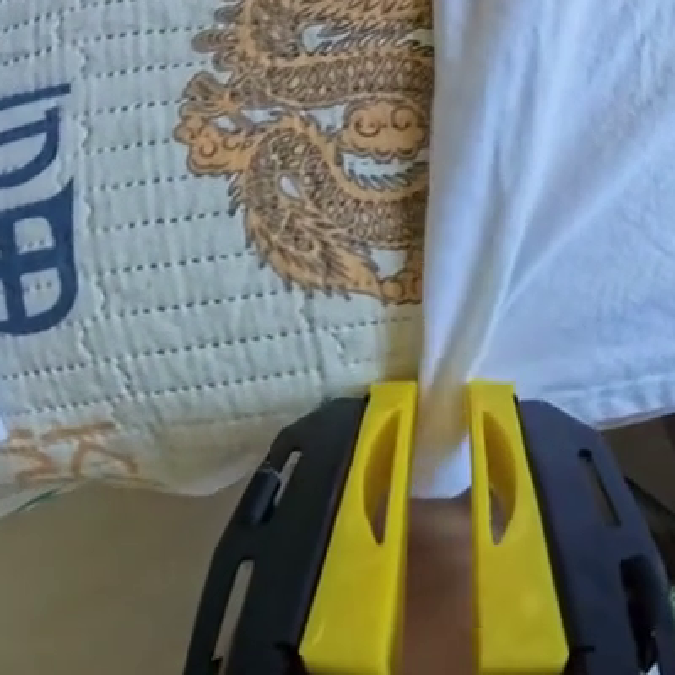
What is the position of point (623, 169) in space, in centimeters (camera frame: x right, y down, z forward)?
(11.6, -7.4, 16.7)

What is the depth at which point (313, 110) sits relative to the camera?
0.500 ft

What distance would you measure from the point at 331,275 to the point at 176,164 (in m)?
0.06

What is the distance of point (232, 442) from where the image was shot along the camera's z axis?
0.17 meters

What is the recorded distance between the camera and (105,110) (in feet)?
0.47

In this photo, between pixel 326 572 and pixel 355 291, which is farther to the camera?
pixel 355 291

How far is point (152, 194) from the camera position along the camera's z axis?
147 millimetres

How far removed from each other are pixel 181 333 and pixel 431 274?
84 mm

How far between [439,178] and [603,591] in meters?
0.13

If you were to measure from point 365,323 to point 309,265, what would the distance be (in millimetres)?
27

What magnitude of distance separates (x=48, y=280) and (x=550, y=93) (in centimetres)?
18.7

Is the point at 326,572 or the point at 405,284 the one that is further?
the point at 405,284

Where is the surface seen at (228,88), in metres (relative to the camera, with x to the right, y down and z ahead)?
(-0.039, -0.082, 0.148)

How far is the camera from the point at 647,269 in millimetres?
180

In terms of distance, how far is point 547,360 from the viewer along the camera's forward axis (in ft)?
0.60

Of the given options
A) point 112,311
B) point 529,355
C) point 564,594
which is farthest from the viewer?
point 529,355

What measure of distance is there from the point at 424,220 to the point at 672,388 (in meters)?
0.16

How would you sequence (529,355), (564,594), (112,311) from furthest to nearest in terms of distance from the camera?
1. (529,355)
2. (112,311)
3. (564,594)

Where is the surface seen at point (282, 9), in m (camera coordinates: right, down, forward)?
(-0.024, -0.113, 0.145)

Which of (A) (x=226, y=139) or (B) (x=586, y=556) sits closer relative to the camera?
(B) (x=586, y=556)

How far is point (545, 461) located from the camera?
0.09m

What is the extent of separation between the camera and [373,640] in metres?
0.06

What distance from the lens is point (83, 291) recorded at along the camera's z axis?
0.15 metres
